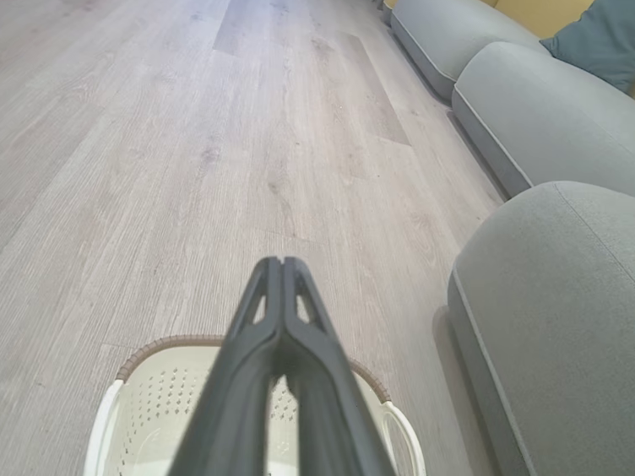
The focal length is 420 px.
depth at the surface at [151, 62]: 118 centimetres
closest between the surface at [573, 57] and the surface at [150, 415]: The surface at [150, 415]
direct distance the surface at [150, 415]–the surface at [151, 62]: 106 centimetres
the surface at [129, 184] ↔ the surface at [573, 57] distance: 176 centimetres
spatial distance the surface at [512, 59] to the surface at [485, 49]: 19 centimetres
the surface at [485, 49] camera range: 160 centimetres
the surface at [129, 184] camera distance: 78 centimetres
